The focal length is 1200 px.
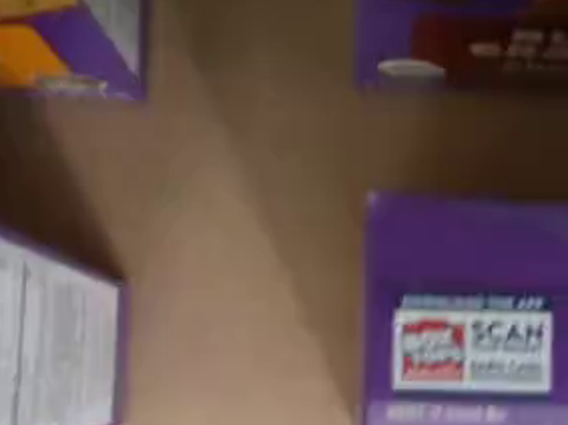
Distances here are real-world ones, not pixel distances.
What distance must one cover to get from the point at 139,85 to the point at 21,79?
35 millimetres

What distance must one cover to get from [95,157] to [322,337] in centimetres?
9.4

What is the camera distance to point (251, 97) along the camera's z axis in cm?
40.0

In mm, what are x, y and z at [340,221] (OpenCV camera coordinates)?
(18, 3, 393)

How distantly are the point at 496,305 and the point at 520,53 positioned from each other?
16.9 cm

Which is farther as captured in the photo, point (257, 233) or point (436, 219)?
point (257, 233)

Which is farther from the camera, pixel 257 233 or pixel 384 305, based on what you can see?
pixel 257 233

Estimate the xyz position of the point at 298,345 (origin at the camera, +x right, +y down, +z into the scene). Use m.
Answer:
(0.004, 0.043, 0.388)

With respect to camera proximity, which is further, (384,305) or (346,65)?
(346,65)

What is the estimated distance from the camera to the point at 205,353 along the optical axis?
389 mm

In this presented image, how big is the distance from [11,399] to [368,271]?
4.01 inches

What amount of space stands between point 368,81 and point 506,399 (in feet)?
0.70

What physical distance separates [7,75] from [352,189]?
0.11 meters

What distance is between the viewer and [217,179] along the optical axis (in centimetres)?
39.7

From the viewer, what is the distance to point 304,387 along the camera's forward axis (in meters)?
0.39

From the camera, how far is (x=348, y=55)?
15.78 inches

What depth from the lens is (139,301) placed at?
392mm

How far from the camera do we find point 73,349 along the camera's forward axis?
0.32 m

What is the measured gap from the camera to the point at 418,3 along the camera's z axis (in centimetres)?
30.5

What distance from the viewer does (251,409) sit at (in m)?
0.39

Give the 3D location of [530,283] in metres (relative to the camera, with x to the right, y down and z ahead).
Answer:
(0.039, 0.011, 0.187)
